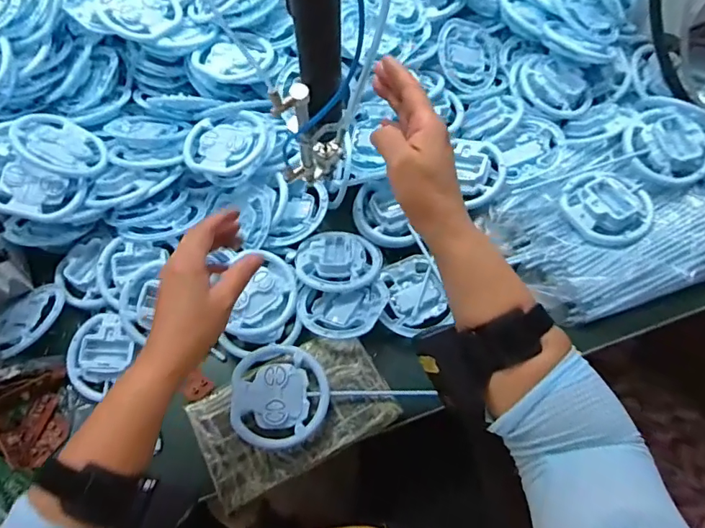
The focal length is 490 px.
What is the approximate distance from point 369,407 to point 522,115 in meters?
0.442

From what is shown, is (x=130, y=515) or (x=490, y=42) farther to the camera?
(x=490, y=42)

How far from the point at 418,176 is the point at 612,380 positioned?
130.3 centimetres

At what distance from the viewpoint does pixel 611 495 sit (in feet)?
1.125

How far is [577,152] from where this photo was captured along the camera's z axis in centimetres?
65.5

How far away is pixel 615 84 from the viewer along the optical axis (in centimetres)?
70.1

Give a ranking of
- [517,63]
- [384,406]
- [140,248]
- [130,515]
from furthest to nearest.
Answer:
[517,63] → [140,248] → [384,406] → [130,515]

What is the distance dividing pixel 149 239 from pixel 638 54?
0.713m

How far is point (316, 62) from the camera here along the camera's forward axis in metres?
0.397

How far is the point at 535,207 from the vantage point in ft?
2.082

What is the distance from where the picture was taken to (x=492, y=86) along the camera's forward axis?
2.359ft

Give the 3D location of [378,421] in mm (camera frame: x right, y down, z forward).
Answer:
(27, 167, 521)

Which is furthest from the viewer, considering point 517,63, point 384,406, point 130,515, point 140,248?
point 517,63

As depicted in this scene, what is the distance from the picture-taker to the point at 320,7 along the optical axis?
348 mm

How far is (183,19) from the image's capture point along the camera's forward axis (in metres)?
0.652

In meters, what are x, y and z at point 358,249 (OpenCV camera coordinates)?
(0.008, -0.017, 0.603)

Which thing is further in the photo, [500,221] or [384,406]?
[500,221]

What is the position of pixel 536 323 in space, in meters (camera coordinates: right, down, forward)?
(0.139, 0.045, 0.379)

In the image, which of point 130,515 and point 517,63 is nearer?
point 130,515

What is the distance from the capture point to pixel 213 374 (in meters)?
0.567

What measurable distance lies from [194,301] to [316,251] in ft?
0.721

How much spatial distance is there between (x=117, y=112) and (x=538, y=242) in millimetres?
578

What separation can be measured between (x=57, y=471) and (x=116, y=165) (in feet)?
1.262
